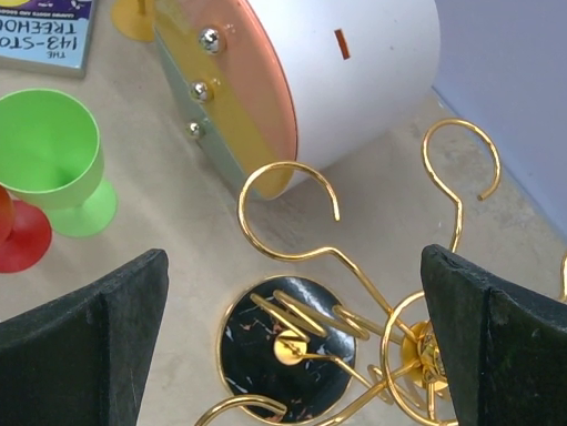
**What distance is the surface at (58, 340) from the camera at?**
About 83 mm.

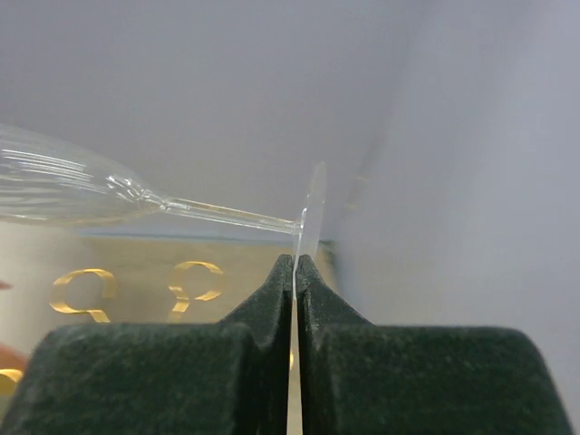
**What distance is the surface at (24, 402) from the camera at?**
About 30 mm.

